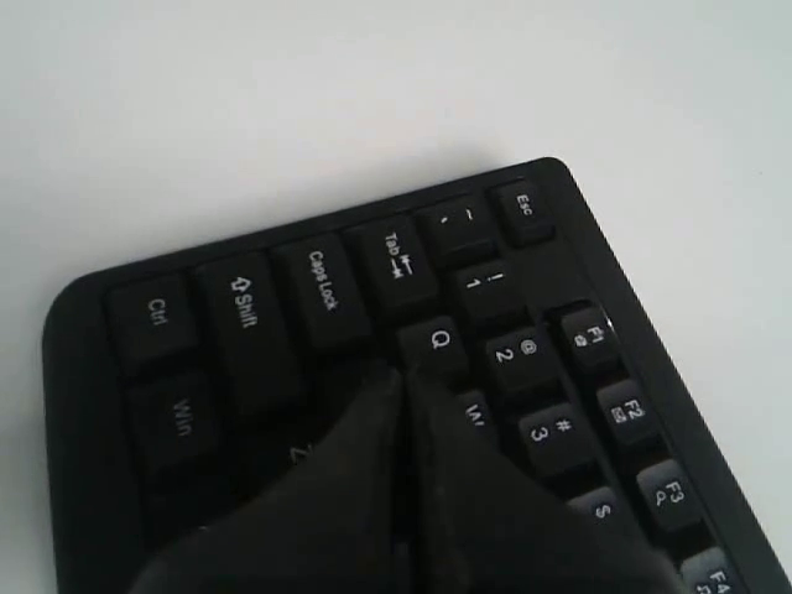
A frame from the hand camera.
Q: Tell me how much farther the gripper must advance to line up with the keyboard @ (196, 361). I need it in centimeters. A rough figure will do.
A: 2 cm.
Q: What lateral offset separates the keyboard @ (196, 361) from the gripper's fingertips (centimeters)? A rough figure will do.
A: 5 cm to the left.
